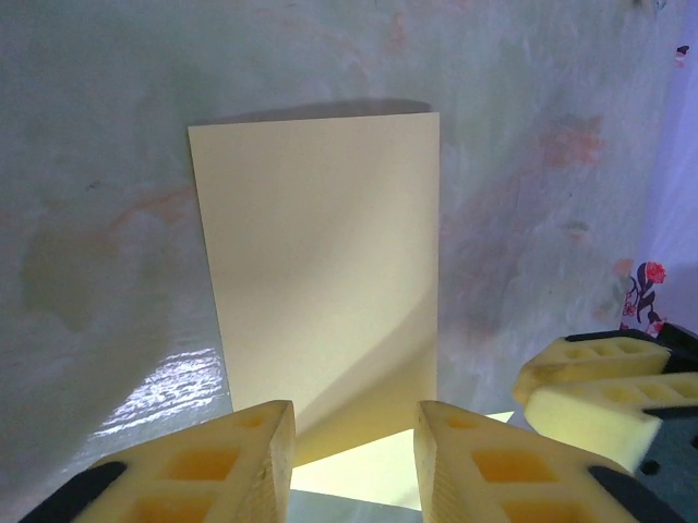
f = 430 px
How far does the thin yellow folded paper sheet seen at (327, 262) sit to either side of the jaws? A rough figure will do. 0.01 m left
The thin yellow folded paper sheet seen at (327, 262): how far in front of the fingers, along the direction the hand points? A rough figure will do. approx. 0.05 m
